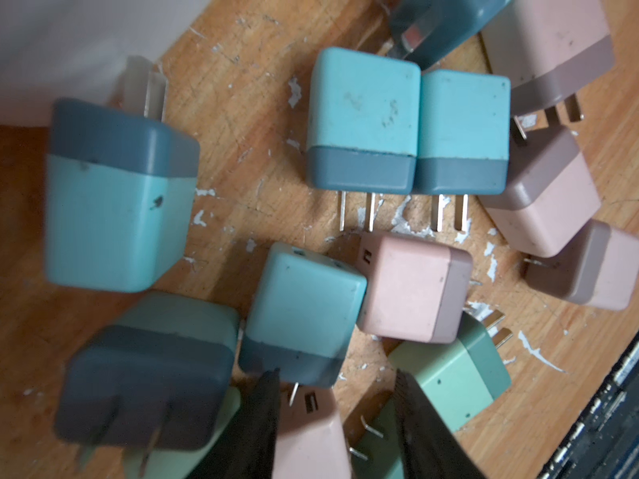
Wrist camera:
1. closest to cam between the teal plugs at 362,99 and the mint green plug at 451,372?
The teal plugs.
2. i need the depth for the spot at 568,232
12.0cm.
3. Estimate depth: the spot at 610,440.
19.7cm.
